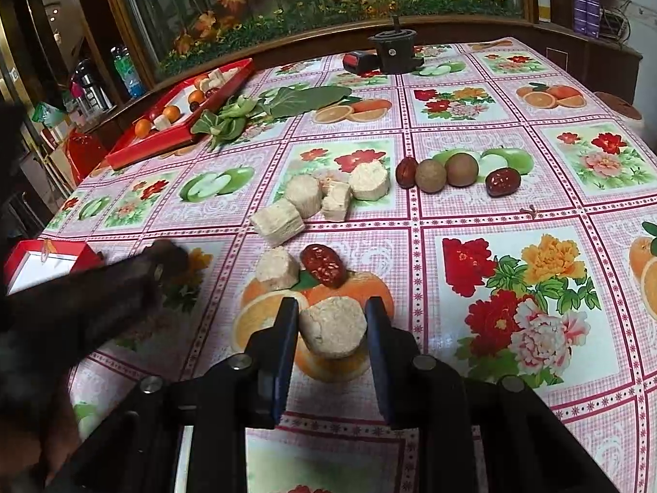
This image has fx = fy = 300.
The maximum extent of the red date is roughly 29mm.
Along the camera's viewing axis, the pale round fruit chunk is 110mm out.
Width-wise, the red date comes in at 18mm.
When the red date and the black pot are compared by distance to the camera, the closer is the red date.
